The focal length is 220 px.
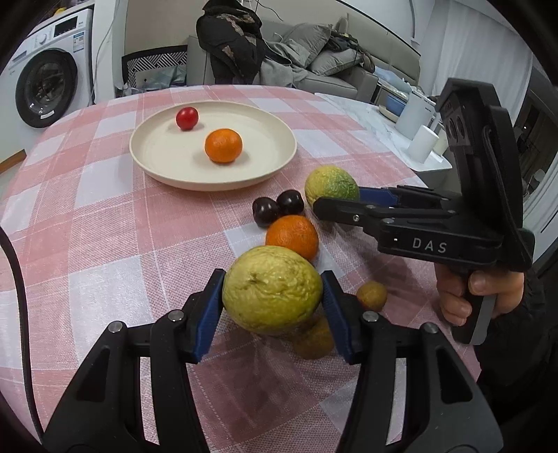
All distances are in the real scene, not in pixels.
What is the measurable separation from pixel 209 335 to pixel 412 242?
12.9 cm

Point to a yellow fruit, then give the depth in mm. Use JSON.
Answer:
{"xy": [272, 289], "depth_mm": 94}

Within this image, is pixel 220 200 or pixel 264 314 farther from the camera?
pixel 220 200

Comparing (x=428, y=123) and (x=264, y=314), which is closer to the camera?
(x=264, y=314)

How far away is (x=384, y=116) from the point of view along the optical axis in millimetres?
1089

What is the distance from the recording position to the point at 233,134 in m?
0.244

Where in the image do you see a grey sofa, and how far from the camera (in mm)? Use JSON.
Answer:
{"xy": [326, 85], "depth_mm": 1429}

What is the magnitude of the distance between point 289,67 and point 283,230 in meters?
1.537

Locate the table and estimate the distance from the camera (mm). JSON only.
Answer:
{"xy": [105, 227], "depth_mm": 165}

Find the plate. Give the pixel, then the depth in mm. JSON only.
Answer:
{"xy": [279, 139], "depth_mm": 305}

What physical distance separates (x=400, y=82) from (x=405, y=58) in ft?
3.703

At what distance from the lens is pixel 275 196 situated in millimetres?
243

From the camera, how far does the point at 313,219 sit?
22.3 centimetres

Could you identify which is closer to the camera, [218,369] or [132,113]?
[218,369]

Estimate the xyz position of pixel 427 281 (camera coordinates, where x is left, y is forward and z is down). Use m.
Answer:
(-0.181, 0.197, 0.075)

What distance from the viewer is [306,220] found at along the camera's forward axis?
18.0cm

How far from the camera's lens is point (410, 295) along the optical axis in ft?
0.593

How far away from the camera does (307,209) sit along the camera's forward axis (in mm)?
231

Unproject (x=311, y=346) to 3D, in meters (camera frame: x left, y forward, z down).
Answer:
(-0.025, 0.122, 0.086)

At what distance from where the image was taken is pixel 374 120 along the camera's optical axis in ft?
3.113

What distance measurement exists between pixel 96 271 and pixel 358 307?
0.201m
